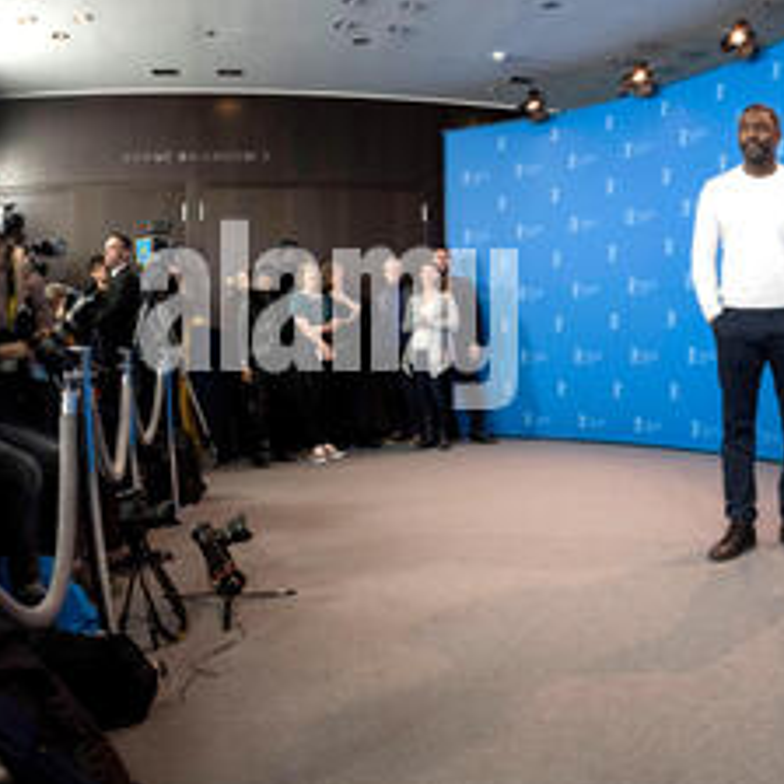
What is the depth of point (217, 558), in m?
2.39
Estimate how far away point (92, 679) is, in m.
1.76
